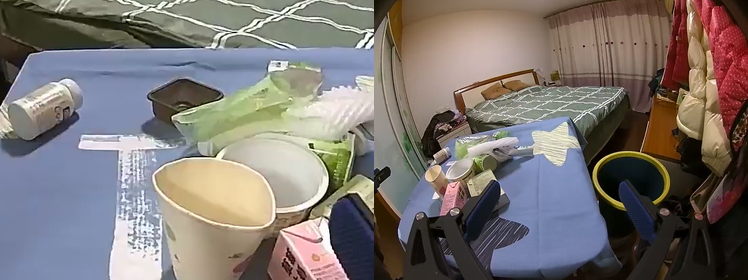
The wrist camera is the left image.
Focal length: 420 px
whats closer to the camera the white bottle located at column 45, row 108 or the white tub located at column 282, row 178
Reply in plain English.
That would be the white tub.

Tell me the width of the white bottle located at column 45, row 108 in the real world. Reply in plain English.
It's about 4.7 cm across.

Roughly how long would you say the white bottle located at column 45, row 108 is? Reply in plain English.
Somewhere around 9.1 cm.

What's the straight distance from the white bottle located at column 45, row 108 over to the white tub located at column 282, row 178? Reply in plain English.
About 25.6 cm apart.

